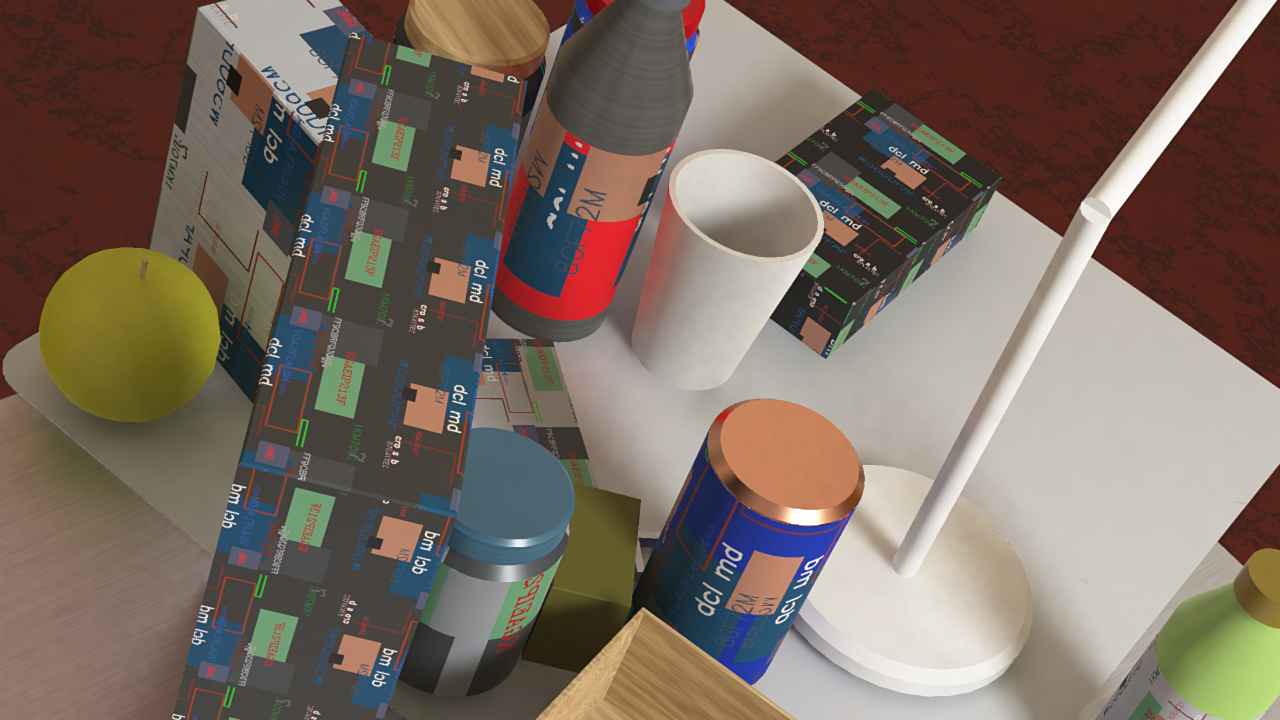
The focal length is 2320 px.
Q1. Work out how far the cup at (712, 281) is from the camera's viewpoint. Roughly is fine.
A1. around 104cm

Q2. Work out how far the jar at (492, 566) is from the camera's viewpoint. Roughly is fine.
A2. around 88cm

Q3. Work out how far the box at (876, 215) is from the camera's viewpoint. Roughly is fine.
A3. around 118cm

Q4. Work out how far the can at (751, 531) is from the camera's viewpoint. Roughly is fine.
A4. around 90cm

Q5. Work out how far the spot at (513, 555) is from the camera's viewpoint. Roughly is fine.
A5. around 88cm

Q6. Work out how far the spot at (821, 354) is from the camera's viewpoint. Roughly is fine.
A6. around 115cm

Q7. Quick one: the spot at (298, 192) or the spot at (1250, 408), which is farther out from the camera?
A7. the spot at (1250, 408)

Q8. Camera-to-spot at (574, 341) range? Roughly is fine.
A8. around 110cm

